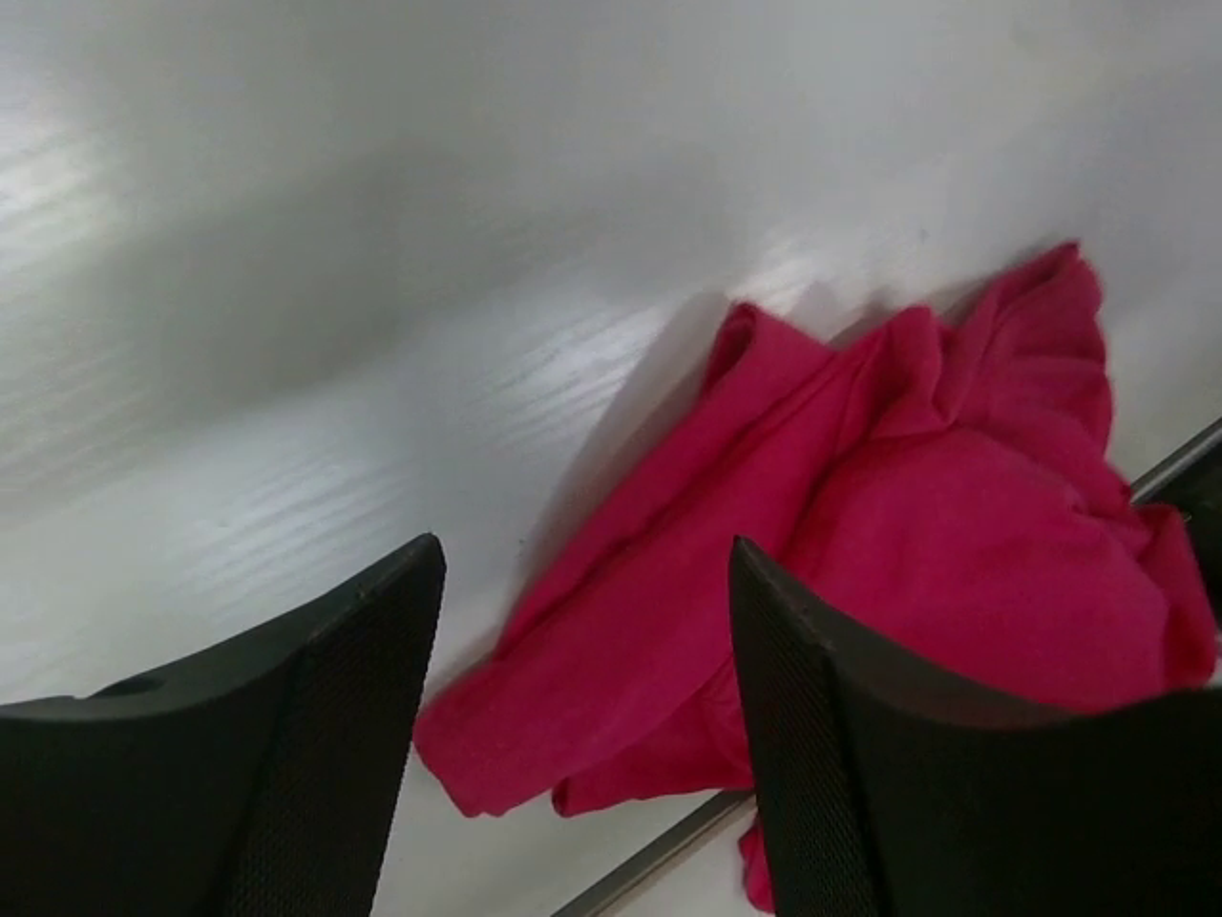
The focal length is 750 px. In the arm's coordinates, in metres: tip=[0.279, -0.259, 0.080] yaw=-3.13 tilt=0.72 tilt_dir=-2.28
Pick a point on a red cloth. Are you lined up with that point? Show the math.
Red cloth: pixel (923, 472)
Going straight down, the gripper lands at: (468, 450)
Offset right in the image ≈ 0.147 m
Offset up in the image ≈ -0.023 m
Image right, in the arm's axes = (cos(yaw), sin(yaw)) = (cos(-3.13), sin(-3.13)) = (-1.000, -0.012)
Image up, in the arm's axes = (-sin(yaw), cos(yaw)) = (0.012, -1.000)
Move = offset right · image right + offset up · image up = 0.147 · (-1.000, -0.012) + (-0.023) · (0.012, -1.000) = (-0.147, 0.021) m
New position = tip + move = (0.279, -0.259) + (-0.147, 0.021) = (0.132, -0.238) m
Length of the move = √((-0.147)² + 0.021²) = 0.148 m
Lined up (within 0.02 m)? 0.148 ≥ 0.02, so no
